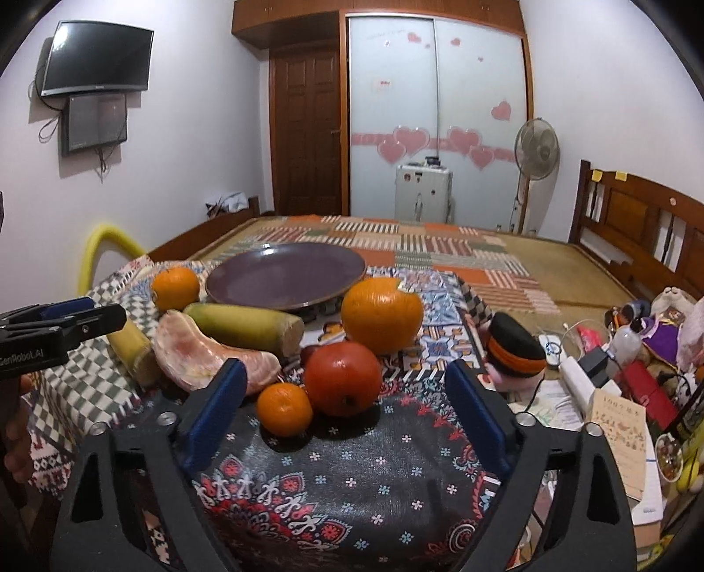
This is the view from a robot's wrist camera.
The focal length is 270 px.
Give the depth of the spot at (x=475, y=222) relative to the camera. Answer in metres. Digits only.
1.988
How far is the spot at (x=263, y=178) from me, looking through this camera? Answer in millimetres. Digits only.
2714
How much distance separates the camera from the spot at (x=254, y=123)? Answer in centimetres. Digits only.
230.6
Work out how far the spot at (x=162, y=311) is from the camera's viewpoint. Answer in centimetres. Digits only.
27.5
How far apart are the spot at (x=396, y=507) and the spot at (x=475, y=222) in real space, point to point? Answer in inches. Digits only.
88.8
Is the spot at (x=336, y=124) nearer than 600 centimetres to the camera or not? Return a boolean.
True
